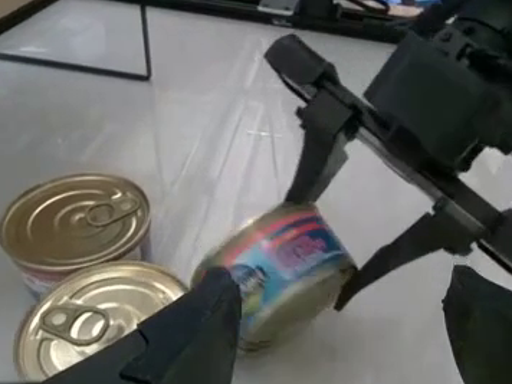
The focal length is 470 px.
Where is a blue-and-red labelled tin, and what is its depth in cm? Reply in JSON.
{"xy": [285, 258], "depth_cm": 23.1}
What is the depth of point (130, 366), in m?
0.062
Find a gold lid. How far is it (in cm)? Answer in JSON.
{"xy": [74, 223], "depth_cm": 28.2}
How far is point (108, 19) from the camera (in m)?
0.622
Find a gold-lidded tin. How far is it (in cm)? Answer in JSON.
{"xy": [97, 307], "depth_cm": 23.7}
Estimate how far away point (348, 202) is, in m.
0.393
